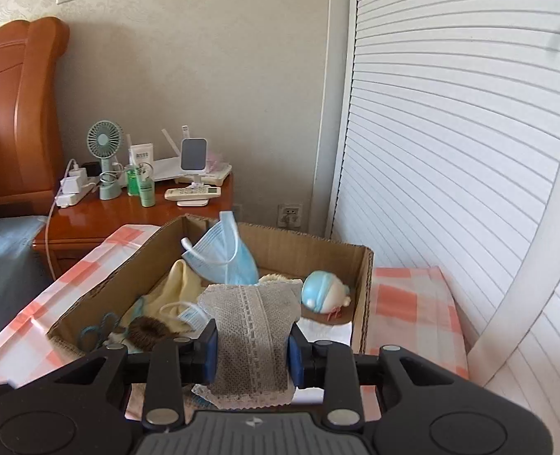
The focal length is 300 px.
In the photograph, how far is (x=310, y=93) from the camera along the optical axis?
0.887m

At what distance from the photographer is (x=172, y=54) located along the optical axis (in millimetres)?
769

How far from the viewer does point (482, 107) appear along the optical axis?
1.082 ft

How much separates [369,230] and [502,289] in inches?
17.52

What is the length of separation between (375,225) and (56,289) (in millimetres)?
663

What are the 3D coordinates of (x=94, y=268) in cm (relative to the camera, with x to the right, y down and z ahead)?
(-27.7, 5.7, 39.6)

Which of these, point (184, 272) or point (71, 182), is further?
point (71, 182)

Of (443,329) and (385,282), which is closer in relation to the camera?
(443,329)

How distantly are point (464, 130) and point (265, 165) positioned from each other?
27.21 inches

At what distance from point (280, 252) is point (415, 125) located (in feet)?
1.187

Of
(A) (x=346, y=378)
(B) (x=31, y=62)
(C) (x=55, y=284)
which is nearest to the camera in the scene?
(A) (x=346, y=378)

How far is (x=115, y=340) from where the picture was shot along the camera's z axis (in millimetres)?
251

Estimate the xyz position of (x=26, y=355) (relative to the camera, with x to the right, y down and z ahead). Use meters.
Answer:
(-0.295, 0.143, 0.243)

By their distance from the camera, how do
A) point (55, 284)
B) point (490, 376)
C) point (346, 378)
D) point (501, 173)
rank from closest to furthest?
point (346, 378) < point (490, 376) < point (501, 173) < point (55, 284)

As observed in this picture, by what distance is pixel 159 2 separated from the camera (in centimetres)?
67.7

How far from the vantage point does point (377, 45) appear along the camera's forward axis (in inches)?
24.45

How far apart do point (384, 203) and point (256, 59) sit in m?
0.557

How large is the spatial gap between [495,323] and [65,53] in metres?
1.193

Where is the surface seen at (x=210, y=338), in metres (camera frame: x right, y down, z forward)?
(-0.025, 0.041, 0.106)

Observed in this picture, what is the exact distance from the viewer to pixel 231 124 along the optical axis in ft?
2.969

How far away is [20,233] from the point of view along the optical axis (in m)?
0.603

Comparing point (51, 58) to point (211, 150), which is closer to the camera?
point (51, 58)

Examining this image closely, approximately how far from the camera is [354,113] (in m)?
0.814
